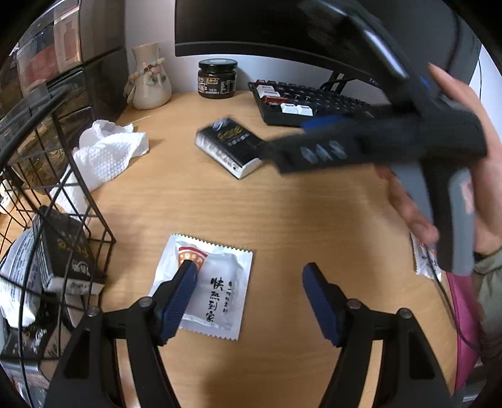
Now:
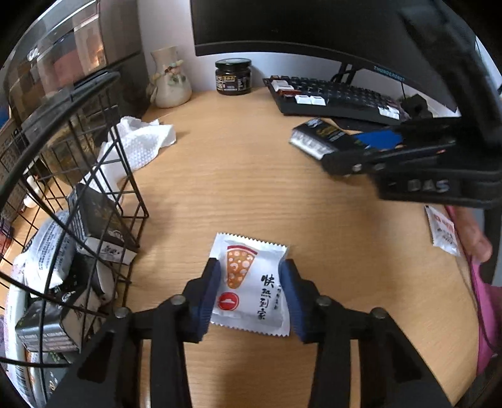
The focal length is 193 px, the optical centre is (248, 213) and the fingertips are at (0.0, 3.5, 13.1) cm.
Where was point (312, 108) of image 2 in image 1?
[298, 118]
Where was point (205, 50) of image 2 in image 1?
[186, 50]
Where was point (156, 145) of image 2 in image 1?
[126, 155]
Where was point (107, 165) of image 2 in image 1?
[69, 186]
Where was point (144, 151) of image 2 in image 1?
[114, 161]
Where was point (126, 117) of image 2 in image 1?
[99, 121]
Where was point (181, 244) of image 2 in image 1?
[150, 274]
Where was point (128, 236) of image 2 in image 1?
[95, 267]
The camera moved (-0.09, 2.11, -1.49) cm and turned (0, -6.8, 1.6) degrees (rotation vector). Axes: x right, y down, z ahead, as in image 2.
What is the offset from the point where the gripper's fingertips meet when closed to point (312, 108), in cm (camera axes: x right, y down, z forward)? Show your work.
Same point in image 1: (298, 118)
Lens distortion: too large to triangulate
Depth ≈ 23.7 cm
Right of the camera ≈ 9.3 cm
Down from the camera ≈ -15.2 cm
From the fingertips = (right, down, depth) - fingertips = (9.3, -15.2, 23.7) - (0.0, 3.5, 13.1) = (9.3, -18.7, 10.6) cm
Between the fingers? no
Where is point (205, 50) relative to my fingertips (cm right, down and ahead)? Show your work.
Same point in image 1: (186, 50)
Lens distortion: too large to triangulate
Depth ≈ 15.2 cm
Right of the camera ≈ -4.8 cm
Down from the camera ≈ -18.1 cm
From the fingertips = (right, down, depth) - fingertips = (-4.8, -18.1, 15.2) - (0.0, 3.5, 13.1) = (-4.8, -21.6, 2.1) cm
Between the fingers? no
